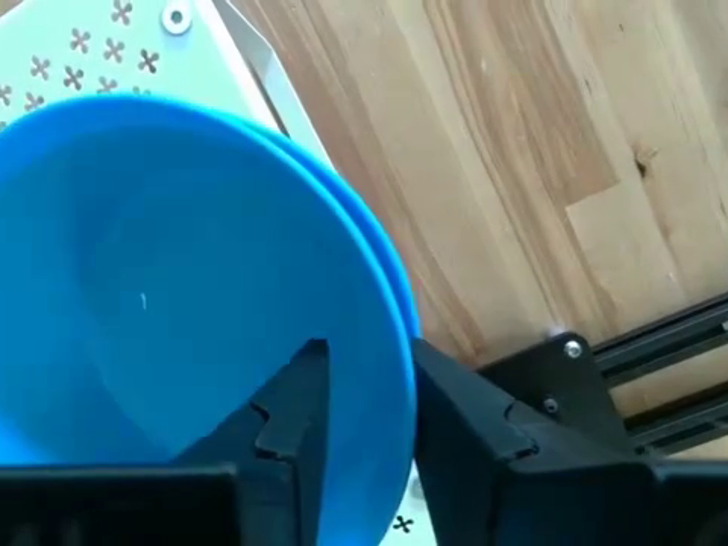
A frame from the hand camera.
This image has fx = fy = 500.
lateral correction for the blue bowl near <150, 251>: left
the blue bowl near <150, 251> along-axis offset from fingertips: 25 millimeters
